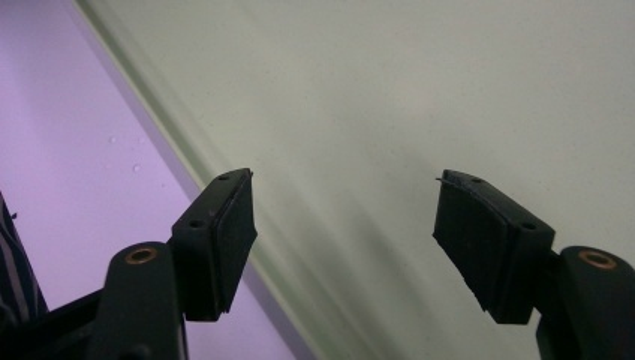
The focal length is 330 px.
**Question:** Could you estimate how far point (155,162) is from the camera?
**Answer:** 15.3 cm

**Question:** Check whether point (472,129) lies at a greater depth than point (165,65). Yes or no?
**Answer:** no

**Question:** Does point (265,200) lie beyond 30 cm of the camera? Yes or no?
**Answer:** no

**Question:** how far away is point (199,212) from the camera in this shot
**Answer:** 7.4 cm

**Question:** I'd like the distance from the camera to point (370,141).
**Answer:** 14.9 cm

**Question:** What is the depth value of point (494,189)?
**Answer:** 8.4 cm

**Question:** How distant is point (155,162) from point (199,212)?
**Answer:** 9.5 cm

